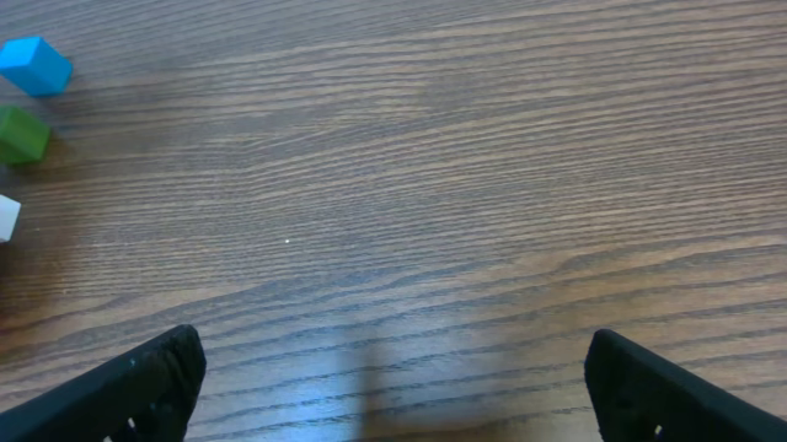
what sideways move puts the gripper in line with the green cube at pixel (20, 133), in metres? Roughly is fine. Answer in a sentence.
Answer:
Laterally, the green cube at pixel (20, 133) lies away from the gripper tips by 0.24 m left.
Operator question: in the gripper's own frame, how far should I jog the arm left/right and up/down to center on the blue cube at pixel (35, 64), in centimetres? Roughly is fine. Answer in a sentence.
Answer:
To center the blue cube at pixel (35, 64) on the tool axis, the gripper moves 25 cm left and 4 cm up.
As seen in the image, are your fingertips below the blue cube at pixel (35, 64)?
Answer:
Yes.
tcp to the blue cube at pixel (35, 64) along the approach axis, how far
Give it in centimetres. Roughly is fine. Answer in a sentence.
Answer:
The axial distance from the jaws to the blue cube at pixel (35, 64) is 22 cm.
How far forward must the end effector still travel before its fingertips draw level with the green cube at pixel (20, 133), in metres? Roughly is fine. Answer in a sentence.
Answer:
Projected onto the approach axis, the distance from the fingertips to the green cube at pixel (20, 133) comes to 0.17 m.
